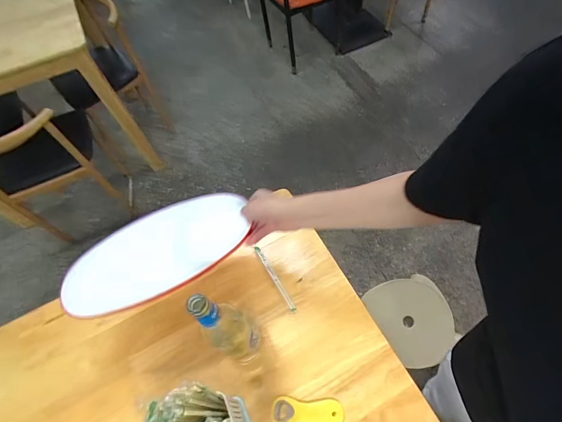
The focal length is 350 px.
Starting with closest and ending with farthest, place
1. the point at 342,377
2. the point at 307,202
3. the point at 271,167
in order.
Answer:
1. the point at 307,202
2. the point at 342,377
3. the point at 271,167

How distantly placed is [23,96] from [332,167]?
5.826 feet

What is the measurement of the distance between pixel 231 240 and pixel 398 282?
0.548 m

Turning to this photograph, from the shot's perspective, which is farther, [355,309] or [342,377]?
[355,309]

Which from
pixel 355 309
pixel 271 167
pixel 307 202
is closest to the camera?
pixel 307 202

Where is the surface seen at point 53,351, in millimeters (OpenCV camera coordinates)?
(-461, 288, 771)

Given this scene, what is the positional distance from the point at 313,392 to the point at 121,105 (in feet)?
5.385

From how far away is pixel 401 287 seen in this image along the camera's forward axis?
1.020 meters

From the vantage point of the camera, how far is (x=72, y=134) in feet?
6.263

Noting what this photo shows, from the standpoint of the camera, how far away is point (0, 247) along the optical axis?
1.935 metres

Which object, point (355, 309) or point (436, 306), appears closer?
point (355, 309)

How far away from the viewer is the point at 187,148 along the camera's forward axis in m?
2.109

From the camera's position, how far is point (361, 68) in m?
2.166

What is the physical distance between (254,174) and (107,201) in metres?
0.766

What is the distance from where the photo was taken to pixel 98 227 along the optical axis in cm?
190.3

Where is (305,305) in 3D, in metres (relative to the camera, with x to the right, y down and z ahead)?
(0.054, 0.197, 0.739)

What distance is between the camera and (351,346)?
0.682m

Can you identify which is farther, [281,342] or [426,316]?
[426,316]

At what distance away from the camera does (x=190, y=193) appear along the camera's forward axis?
202.5 cm

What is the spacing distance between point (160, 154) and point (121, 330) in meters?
1.483

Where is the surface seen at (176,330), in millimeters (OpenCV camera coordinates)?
(-211, 244, 743)

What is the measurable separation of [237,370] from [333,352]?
18.9 centimetres

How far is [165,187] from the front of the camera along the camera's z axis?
2.022m
